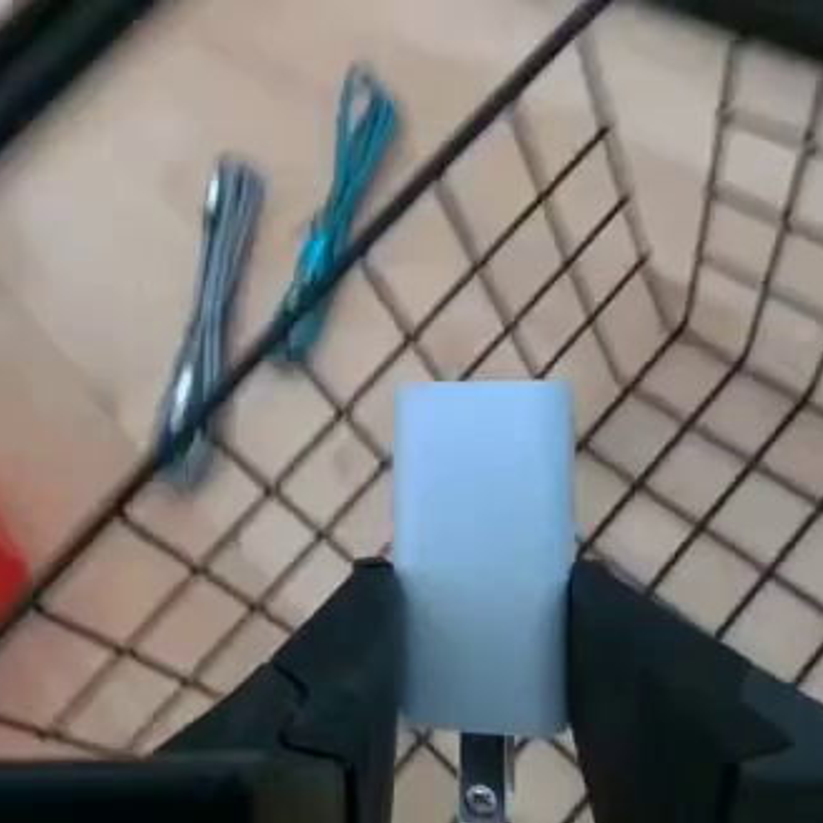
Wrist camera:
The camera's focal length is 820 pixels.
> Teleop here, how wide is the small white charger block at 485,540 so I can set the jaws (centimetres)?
2.2
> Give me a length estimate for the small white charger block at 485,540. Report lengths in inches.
1.7
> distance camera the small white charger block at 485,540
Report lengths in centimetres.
10.1
